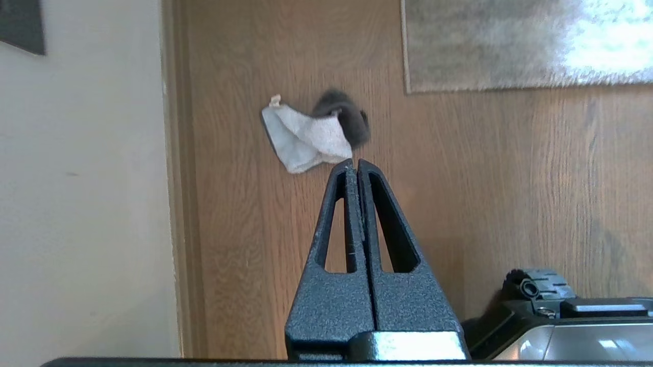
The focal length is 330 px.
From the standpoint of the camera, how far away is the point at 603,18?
59.1 cm

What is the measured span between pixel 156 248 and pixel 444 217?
1.647ft

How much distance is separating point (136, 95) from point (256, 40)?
248mm

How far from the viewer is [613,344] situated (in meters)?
0.377

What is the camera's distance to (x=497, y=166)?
2.033 feet

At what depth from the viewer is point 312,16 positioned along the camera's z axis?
61.0 cm

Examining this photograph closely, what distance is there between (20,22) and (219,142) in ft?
1.138

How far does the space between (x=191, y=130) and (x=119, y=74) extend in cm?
19.0

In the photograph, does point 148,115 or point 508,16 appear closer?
point 148,115

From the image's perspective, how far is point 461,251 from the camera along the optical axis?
62.9 centimetres

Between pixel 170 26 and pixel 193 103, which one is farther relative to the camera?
pixel 193 103

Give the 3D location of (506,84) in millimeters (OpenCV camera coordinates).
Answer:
(329, -195, 603)

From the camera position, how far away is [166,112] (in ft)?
1.803

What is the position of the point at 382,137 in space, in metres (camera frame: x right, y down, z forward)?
(0.104, -0.100, 0.622)

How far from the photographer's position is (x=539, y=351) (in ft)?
1.253

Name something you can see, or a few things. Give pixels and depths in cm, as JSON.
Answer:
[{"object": "cloth", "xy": [311, 135], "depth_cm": 55.4}]

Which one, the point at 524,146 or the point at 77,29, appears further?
the point at 524,146

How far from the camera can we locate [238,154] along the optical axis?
627 mm
